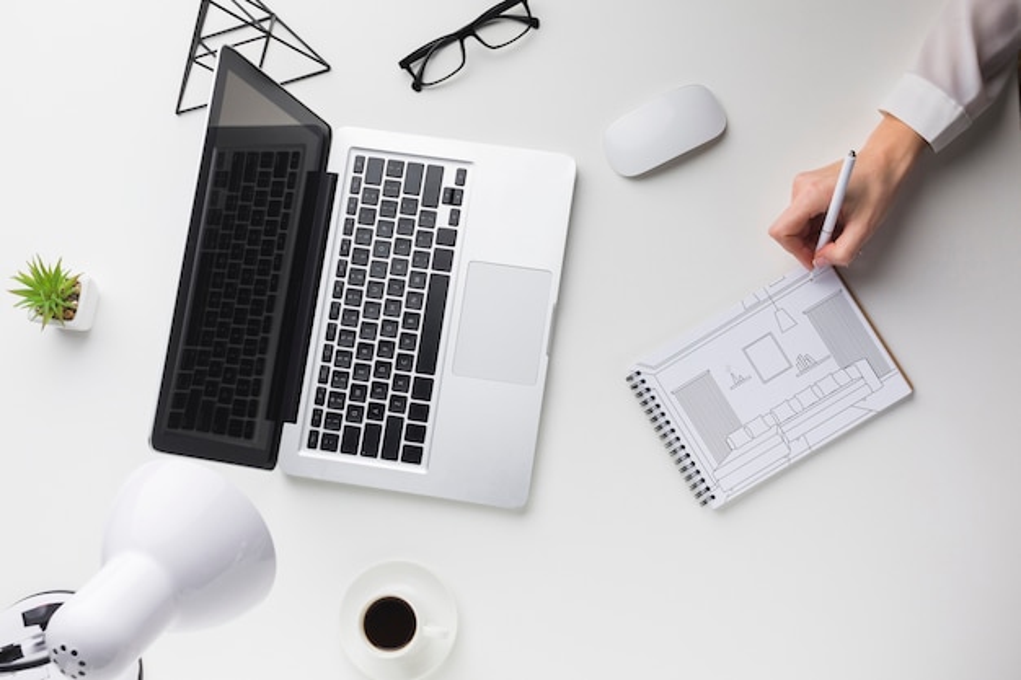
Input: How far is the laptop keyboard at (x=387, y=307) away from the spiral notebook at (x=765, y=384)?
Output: ~0.34 m
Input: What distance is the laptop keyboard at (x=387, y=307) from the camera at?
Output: Its depth is about 1.33 m.
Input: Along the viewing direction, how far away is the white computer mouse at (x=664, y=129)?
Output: 1.33 m, roughly.
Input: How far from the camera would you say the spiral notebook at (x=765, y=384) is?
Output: Looks like 1.32 m.
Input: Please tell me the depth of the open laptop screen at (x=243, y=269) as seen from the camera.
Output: Depth: 1.26 m.
